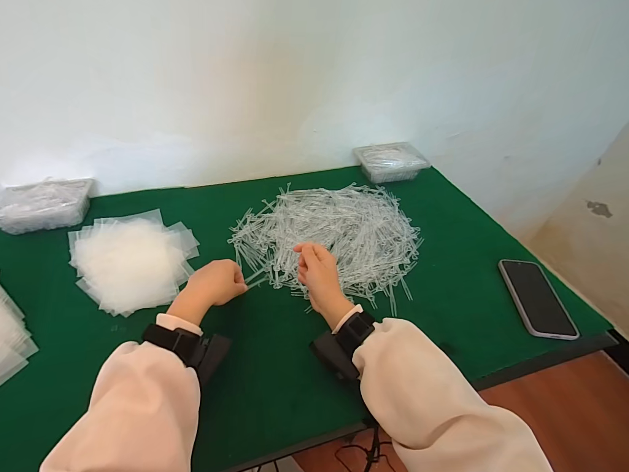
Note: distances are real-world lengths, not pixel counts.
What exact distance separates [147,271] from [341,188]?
47.0 cm

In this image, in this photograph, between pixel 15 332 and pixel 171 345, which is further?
pixel 15 332

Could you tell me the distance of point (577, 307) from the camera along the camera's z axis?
0.499 meters

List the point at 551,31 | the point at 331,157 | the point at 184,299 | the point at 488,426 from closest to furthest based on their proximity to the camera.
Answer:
the point at 488,426
the point at 184,299
the point at 331,157
the point at 551,31

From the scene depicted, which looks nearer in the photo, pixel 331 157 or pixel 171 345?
pixel 171 345

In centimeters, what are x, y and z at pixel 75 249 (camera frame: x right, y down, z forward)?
(-44.4, 2.5, 51.9)

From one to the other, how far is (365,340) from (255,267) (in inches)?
10.43

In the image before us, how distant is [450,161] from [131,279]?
3.076 feet

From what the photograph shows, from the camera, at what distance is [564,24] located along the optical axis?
3.929 ft

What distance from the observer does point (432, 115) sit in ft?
2.572

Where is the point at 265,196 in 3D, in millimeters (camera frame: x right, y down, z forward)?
(-122, -98, 699)

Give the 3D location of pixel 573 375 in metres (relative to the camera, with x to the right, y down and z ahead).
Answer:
(0.975, 0.526, 1.050)

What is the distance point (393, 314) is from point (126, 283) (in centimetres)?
46.6

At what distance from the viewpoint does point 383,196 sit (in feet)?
2.309

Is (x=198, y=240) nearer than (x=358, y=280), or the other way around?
(x=358, y=280)

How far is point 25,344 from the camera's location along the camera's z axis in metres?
0.420

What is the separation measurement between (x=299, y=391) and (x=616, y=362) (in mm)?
1414

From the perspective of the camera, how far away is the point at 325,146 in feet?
2.558

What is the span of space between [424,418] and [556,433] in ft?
3.808

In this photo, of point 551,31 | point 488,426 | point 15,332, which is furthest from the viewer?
point 551,31

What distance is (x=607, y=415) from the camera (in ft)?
3.249

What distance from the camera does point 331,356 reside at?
1.233ft

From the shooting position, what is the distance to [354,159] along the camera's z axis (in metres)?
0.789
